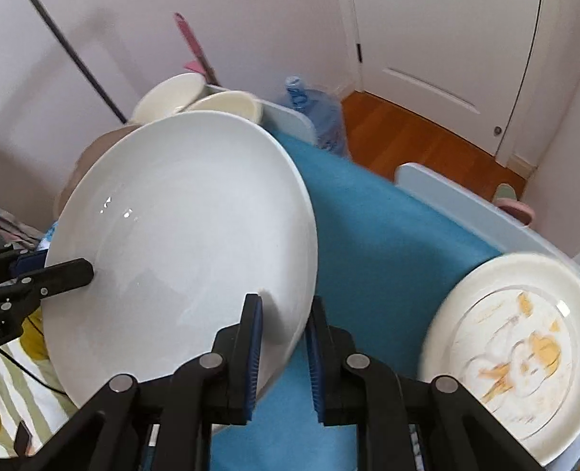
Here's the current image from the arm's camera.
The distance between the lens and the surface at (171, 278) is 0.158 m.
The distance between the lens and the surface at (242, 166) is 0.150 m.
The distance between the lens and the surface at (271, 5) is 0.819 m.
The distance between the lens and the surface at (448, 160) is 1.109 m.
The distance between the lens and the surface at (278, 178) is 0.137 m.
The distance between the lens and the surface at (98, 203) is 0.165 m.
